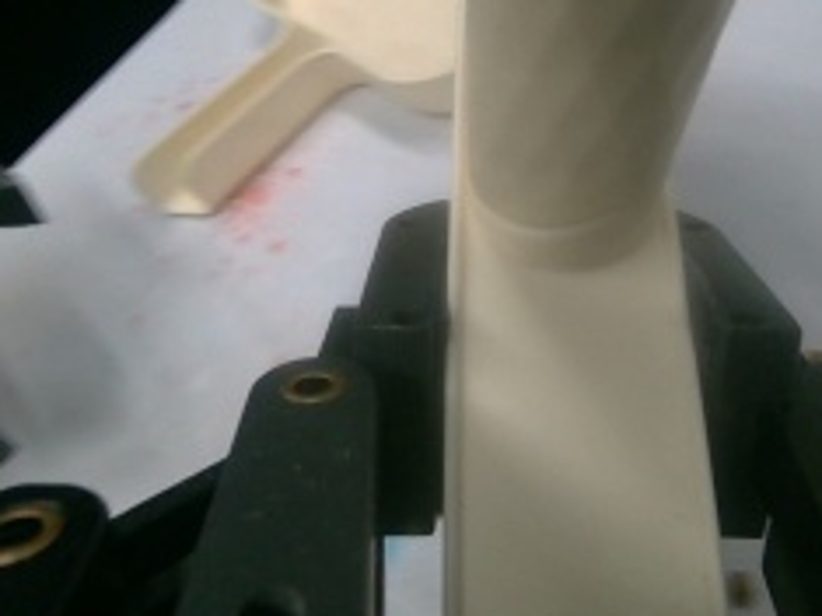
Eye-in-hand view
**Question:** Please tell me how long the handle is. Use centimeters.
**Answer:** Approx. 8.4 cm.

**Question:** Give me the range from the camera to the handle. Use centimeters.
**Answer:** Approx. 26.0 cm.

